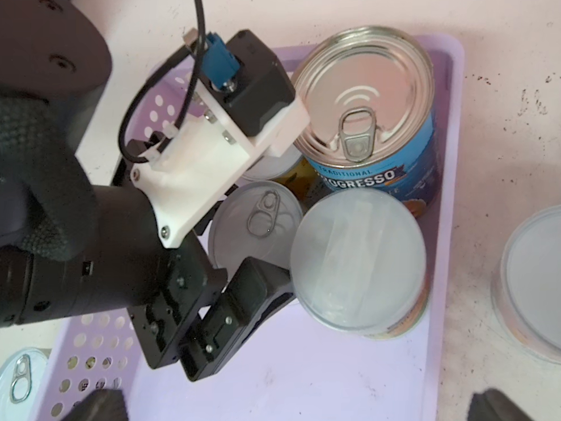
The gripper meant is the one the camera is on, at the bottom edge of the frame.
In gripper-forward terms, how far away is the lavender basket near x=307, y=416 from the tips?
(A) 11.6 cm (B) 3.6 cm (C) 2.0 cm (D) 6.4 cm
A

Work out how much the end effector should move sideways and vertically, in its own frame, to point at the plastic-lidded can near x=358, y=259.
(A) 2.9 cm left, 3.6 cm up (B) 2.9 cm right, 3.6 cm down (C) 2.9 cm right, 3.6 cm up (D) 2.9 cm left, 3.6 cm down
B

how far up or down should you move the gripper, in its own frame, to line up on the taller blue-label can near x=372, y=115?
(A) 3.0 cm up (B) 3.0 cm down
A

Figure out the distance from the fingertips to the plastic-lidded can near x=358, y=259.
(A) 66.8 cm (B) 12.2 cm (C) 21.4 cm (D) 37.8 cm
B

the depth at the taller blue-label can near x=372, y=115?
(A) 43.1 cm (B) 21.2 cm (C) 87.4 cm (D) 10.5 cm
B

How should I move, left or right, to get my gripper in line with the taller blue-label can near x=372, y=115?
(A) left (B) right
B

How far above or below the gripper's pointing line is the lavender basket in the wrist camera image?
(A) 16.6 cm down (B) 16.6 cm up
A

